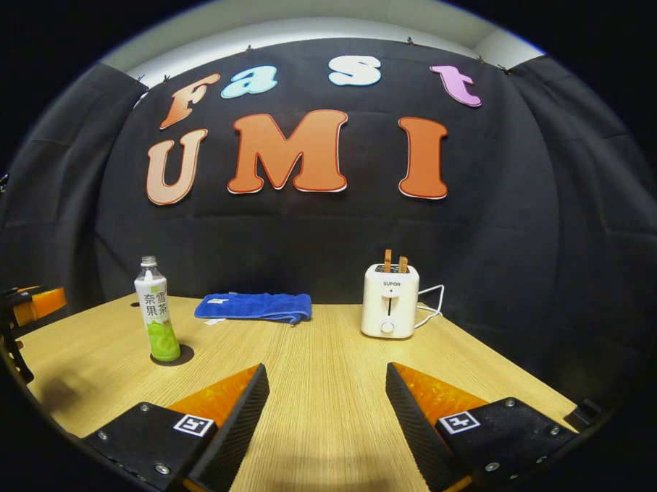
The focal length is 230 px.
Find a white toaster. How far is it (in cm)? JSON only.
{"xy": [390, 288], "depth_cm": 46.6}
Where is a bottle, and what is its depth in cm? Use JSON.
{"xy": [152, 281], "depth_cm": 31.6}
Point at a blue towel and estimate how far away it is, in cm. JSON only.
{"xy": [265, 306], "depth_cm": 63.8}
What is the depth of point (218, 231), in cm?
70.0
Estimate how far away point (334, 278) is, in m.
0.733
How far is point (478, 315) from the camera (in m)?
0.640
